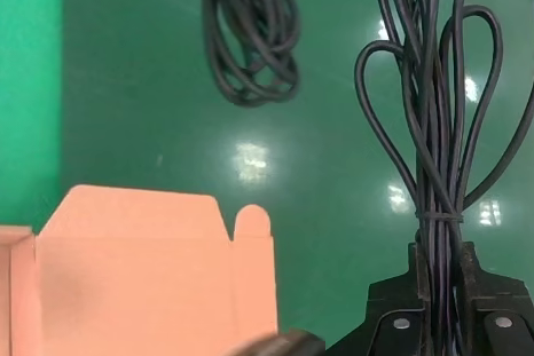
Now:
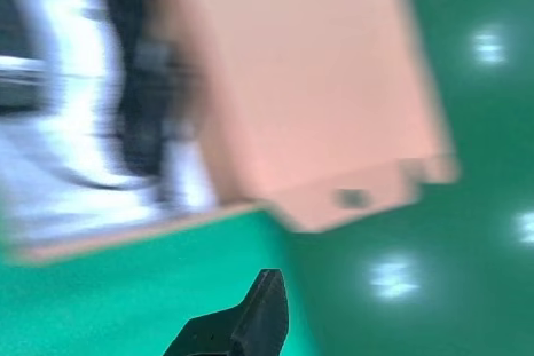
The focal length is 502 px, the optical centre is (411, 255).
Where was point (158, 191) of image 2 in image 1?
out of view
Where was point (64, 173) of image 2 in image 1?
out of view
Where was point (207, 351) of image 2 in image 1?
on the gripper
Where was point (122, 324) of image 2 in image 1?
out of view
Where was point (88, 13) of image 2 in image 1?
out of view
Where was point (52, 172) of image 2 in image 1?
out of view
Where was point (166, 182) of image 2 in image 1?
out of view
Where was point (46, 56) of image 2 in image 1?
out of view
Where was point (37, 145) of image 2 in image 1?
out of view
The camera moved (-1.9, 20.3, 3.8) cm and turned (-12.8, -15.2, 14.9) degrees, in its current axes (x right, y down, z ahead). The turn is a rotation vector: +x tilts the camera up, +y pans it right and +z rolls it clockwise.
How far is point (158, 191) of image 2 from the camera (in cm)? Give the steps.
In image 1: out of view, so can't triangulate
Depth by eye ≈ 43.7 cm
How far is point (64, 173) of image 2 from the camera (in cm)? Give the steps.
In image 1: out of view, so can't triangulate
Depth by eye ≈ 39.7 cm
